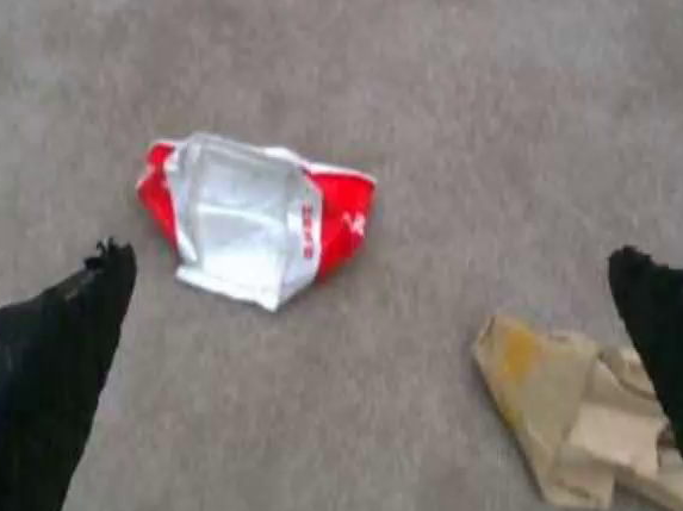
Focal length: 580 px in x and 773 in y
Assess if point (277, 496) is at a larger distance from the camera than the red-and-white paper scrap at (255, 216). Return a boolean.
False
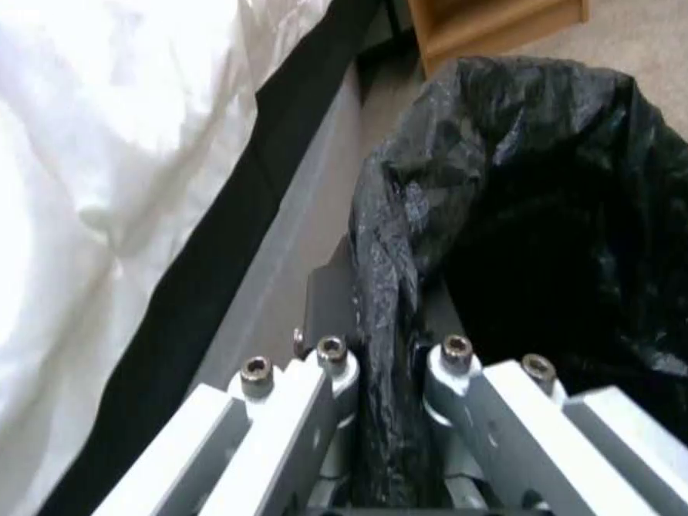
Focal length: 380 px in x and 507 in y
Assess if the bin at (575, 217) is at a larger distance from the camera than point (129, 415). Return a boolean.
False
